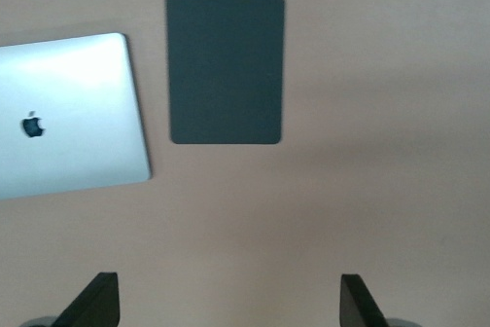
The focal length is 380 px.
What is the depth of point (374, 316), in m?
0.117
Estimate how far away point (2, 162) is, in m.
0.542
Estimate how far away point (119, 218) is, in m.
0.577
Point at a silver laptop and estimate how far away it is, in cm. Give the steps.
Position in the image: (39, 118)
Edge pixels: (28, 44), (46, 193)
Apparent size = √((46 − 28)² + (193 − 44)²) = 150 px
Real size ≈ 21.3 cm
Distance = focal length × real size / apparent size = 380 × 21.3 / 150 = 54.0 cm
